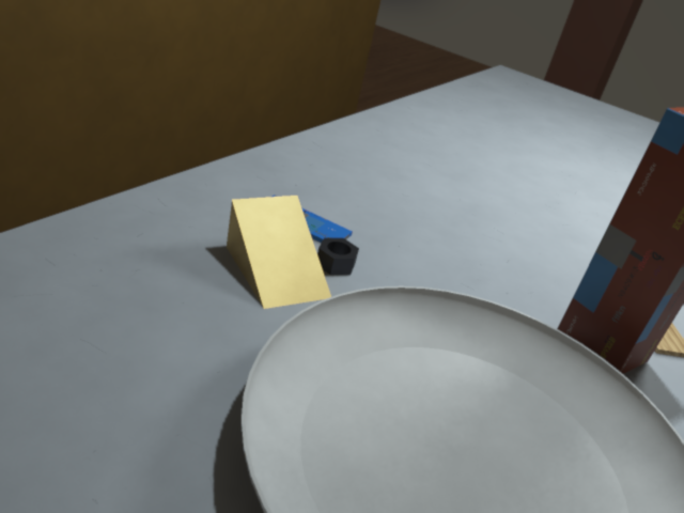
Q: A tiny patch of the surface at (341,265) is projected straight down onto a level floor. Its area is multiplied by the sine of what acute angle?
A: 0°
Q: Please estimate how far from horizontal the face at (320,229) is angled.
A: 0°
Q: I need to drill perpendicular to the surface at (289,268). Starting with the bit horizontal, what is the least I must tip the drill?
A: 62°
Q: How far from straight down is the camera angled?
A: 58°
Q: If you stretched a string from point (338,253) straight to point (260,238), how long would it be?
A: 8cm
